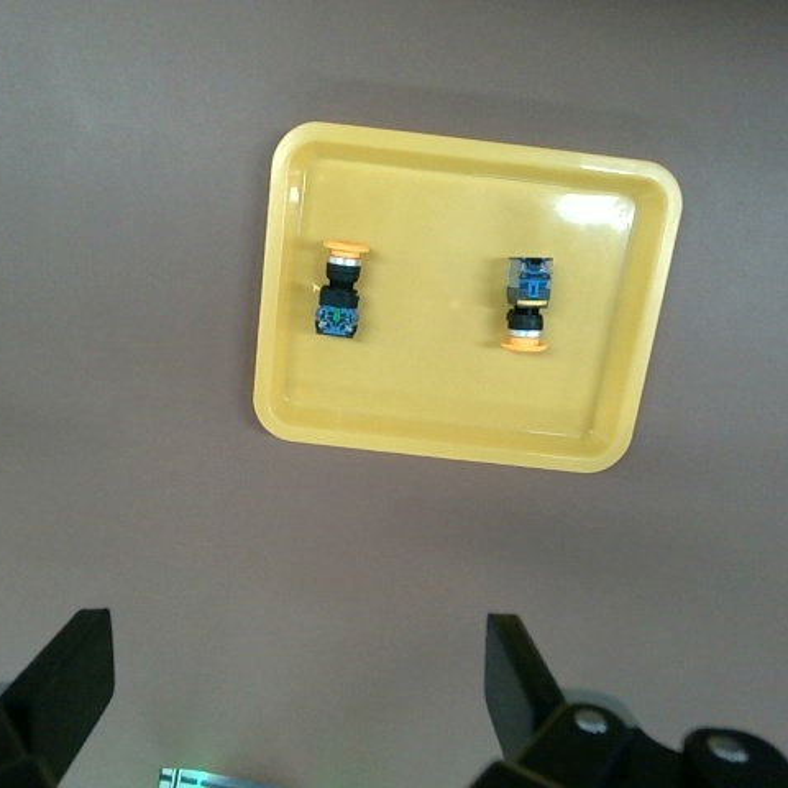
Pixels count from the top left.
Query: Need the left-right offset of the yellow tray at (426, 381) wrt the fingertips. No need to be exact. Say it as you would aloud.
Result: Right by nine centimetres
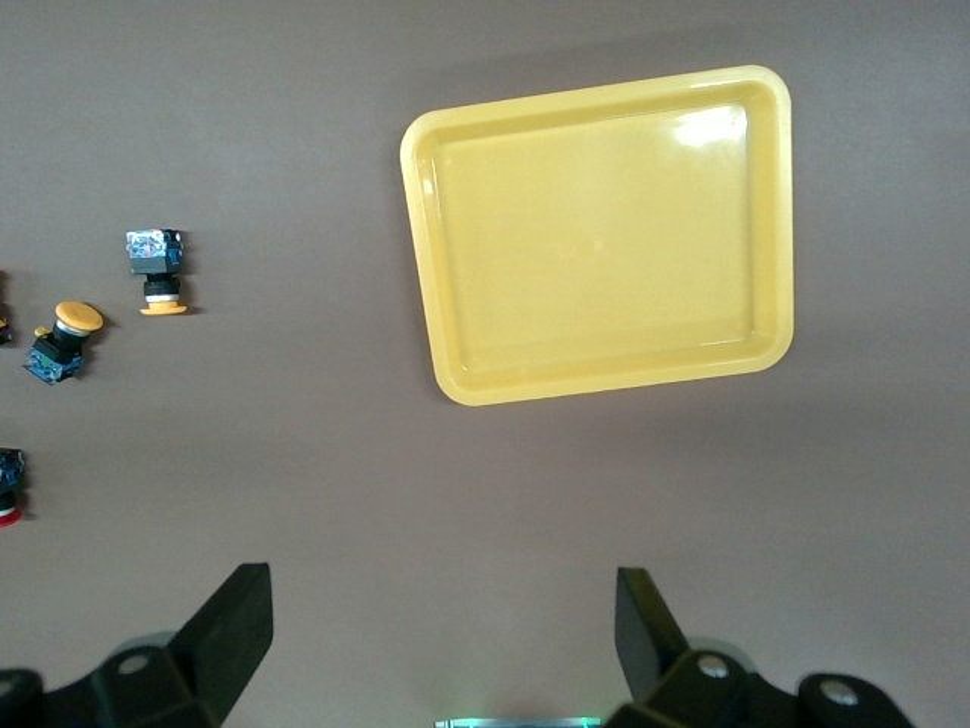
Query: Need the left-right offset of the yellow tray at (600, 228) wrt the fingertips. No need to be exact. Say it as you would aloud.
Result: Right by twelve centimetres
